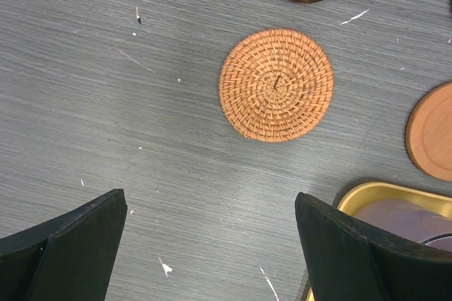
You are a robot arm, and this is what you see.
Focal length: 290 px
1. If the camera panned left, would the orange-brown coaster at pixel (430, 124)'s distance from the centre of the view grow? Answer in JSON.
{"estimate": "yes"}
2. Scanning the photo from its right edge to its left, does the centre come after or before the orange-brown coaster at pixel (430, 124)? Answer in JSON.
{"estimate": "after"}
